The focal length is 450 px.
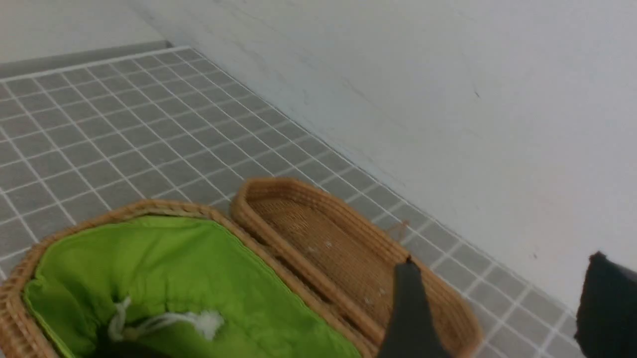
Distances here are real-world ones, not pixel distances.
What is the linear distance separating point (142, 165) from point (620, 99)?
1.844 ft

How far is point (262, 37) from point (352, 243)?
0.40 meters

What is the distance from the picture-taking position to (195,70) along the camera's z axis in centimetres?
87.0

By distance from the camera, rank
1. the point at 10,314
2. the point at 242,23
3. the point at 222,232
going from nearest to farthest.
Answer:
1. the point at 10,314
2. the point at 222,232
3. the point at 242,23

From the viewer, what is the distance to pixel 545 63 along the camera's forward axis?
0.45 meters

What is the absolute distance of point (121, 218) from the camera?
36.1cm

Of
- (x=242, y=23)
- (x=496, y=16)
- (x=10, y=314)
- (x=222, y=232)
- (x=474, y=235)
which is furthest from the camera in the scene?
(x=242, y=23)

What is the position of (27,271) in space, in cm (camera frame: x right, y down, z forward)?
(-20.2, 5.7, 30.5)

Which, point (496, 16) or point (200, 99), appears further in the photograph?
point (200, 99)

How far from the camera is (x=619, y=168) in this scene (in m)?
0.44

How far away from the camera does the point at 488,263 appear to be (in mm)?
586

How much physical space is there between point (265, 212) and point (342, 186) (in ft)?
0.61

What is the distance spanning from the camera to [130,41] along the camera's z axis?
902 millimetres

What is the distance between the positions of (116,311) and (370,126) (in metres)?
0.40

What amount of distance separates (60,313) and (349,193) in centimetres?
40.2

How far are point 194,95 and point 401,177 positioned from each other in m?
0.40

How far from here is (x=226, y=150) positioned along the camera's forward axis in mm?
680

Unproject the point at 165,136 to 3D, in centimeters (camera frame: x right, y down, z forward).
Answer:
(-24.3, -7.5, 67.8)

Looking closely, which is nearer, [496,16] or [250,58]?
[496,16]

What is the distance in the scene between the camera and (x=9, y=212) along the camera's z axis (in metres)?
0.52

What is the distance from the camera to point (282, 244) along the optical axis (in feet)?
1.38

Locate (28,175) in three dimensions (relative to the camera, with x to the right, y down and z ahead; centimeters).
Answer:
(-37.4, -1.4, 56.6)

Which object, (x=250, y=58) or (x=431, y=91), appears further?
(x=250, y=58)
